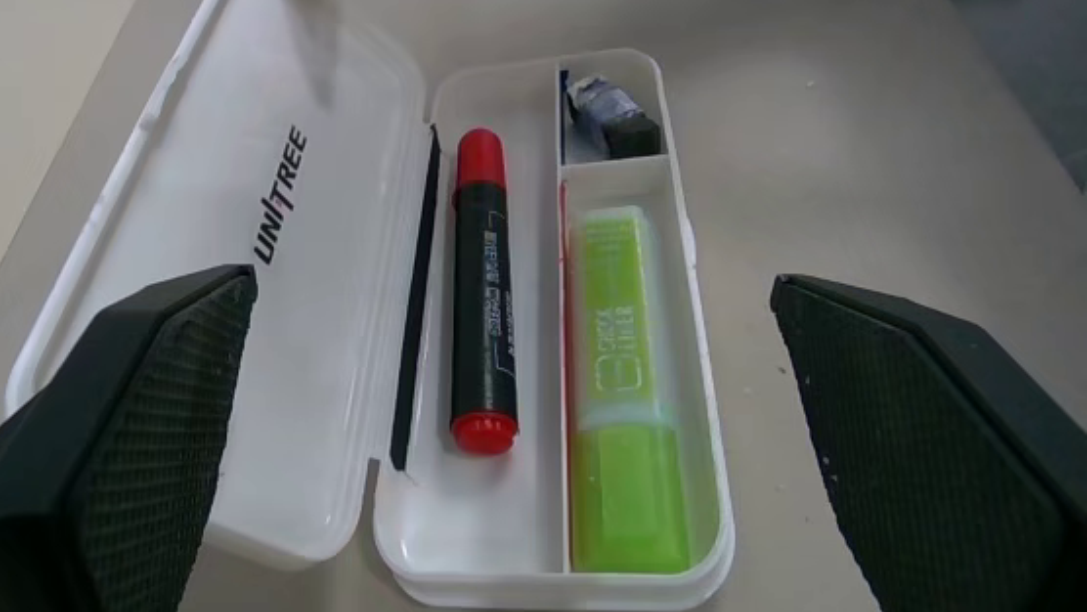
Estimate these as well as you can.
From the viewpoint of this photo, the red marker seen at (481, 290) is 24.2 cm away.
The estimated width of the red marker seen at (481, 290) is 1.8 cm.
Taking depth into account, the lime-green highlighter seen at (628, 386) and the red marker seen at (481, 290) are 5.4 cm apart.
